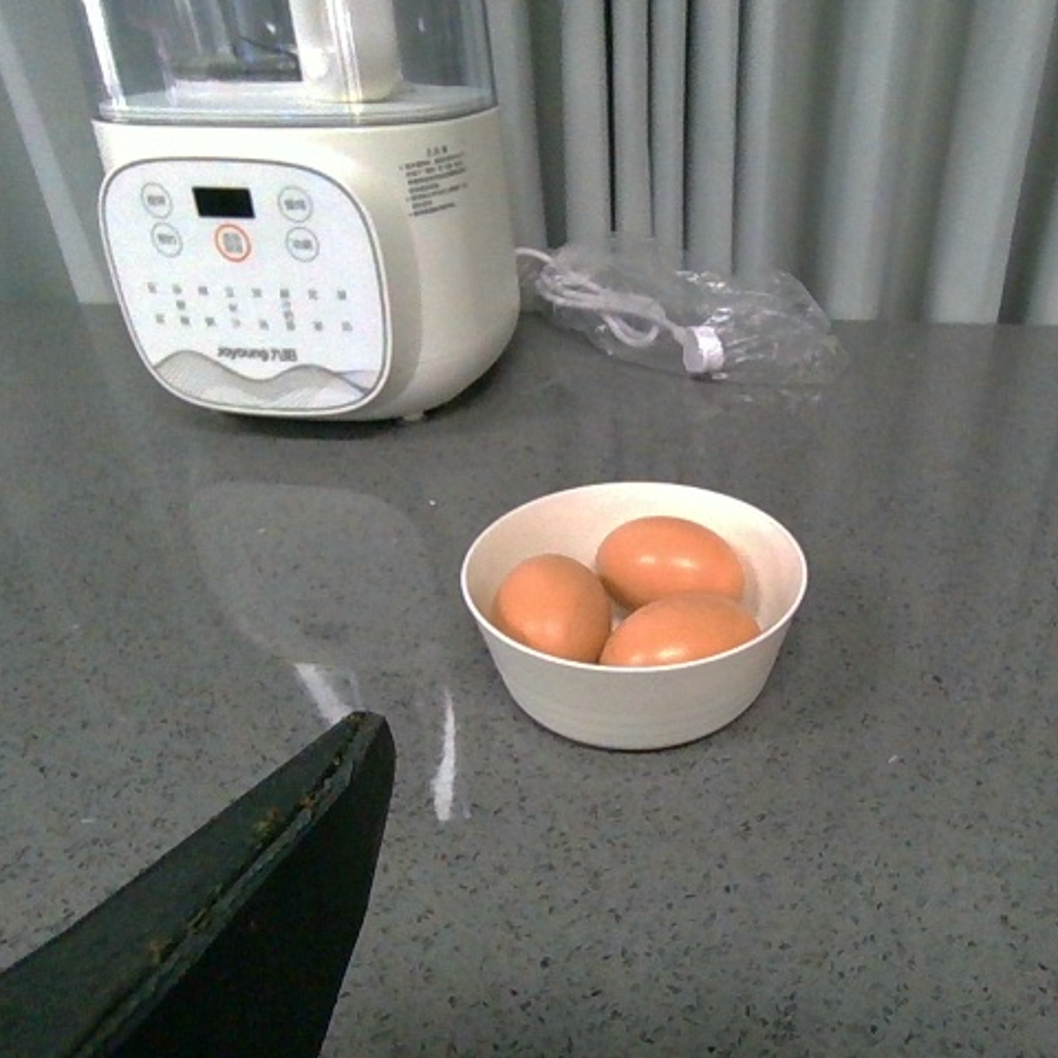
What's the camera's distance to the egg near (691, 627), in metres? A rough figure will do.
About 0.28 m.
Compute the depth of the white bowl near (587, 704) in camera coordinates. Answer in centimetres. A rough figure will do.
The white bowl near (587, 704) sits about 27 cm away.
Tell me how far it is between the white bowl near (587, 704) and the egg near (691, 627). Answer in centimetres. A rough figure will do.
roughly 4 cm
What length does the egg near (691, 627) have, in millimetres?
About 48 mm, I think.
